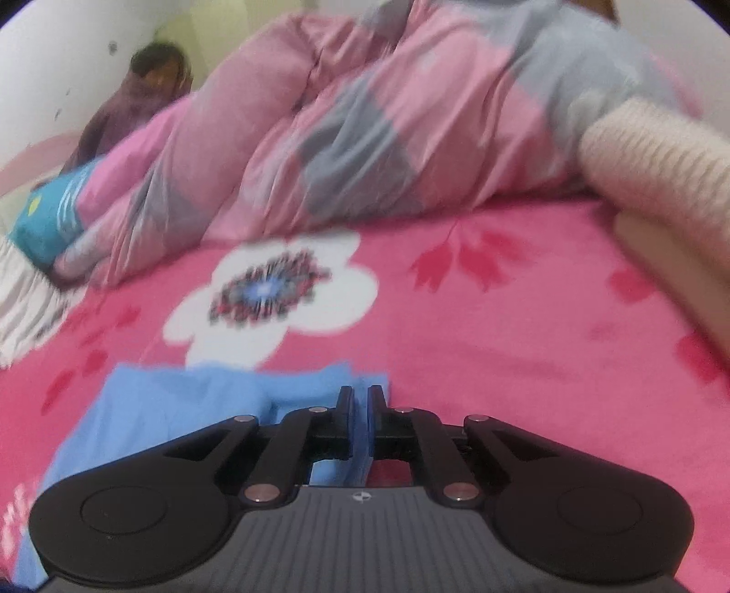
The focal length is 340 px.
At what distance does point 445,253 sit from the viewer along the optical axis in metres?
0.304

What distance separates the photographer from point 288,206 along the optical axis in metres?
0.380

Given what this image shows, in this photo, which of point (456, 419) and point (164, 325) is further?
point (164, 325)

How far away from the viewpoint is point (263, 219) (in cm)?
40.0

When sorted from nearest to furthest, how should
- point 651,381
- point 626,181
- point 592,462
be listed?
point 592,462 < point 651,381 < point 626,181

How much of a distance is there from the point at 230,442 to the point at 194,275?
39.8 cm

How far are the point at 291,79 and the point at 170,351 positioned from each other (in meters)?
0.411

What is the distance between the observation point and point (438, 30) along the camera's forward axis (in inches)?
11.92

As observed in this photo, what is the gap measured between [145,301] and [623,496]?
50.2 cm

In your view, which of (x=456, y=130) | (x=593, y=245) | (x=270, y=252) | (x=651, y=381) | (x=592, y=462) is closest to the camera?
(x=592, y=462)

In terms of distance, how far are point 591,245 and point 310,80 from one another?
43.9cm

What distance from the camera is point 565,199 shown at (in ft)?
1.091

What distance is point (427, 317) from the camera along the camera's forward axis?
238 mm

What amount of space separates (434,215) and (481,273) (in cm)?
12.9

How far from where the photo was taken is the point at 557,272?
243 mm

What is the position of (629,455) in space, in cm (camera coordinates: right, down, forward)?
(12.5, 6.6, 11.3)

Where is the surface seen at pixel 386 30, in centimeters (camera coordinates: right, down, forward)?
(3.5, -40.9, 37.0)

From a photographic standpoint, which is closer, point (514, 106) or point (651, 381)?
point (651, 381)

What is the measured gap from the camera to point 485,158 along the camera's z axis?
319mm

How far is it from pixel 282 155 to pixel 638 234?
389 mm

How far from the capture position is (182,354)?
0.275 meters

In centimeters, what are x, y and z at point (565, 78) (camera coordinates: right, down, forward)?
(22.6, -26.2, 26.2)

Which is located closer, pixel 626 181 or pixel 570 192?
pixel 626 181
